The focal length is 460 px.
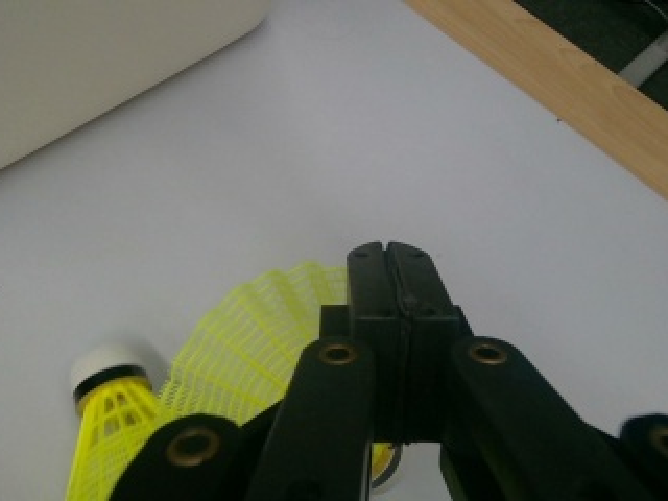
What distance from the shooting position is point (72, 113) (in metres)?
0.226

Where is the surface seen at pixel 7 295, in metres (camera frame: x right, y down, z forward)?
(-0.144, 0.020, 0.202)

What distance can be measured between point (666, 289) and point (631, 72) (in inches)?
53.28

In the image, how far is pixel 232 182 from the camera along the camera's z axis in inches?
9.37

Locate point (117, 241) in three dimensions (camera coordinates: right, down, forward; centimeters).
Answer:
(-10.3, -0.4, 21.8)

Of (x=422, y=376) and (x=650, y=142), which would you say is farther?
(x=650, y=142)

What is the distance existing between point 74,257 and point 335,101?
0.162m

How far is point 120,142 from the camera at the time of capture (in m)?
0.239

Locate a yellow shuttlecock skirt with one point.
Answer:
[253,339]

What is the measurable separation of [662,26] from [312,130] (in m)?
1.688

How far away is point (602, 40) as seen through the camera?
134.1cm

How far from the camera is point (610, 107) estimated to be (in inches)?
12.35

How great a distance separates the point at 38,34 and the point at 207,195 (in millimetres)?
94

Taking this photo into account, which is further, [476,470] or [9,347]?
[9,347]

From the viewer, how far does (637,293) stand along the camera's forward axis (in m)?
0.239

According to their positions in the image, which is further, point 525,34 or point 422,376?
point 525,34

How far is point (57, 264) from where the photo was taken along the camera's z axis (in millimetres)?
210

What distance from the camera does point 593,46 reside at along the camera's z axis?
4.355ft
